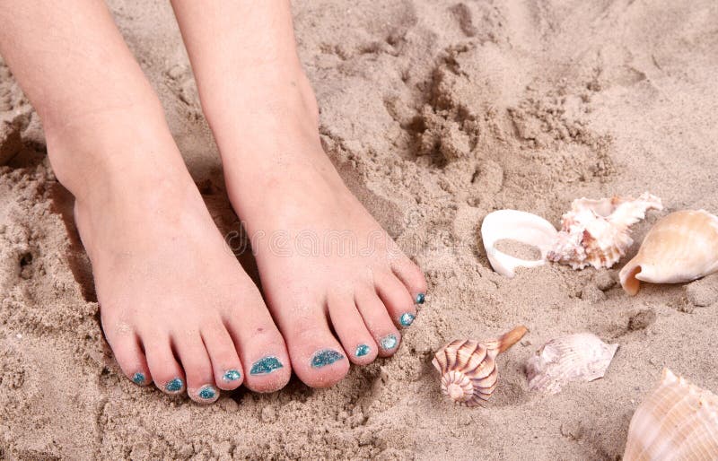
The width across the tan spiral shell near (472,367) works out to 31 millimeters.
The width across the white ring-shaped shell near (518,233) works out to 36 millimeters.
Of the white ring-shaped shell near (518,233) and the tan spiral shell near (472,367), nearest the camera position is the tan spiral shell.
